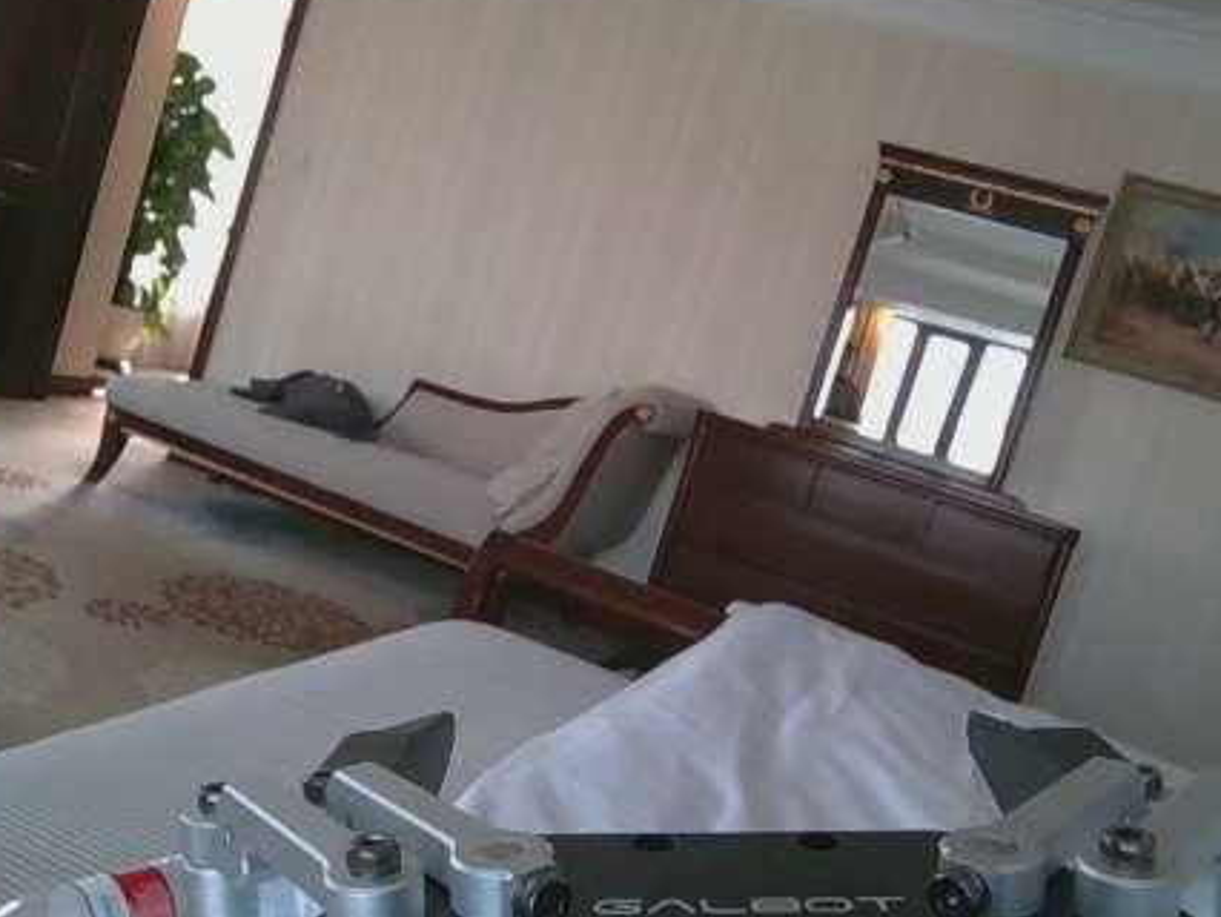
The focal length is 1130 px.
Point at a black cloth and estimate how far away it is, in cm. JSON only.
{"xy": [308, 396], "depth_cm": 388.5}
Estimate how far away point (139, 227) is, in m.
5.15
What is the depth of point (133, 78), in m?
4.67
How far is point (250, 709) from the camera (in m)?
1.28
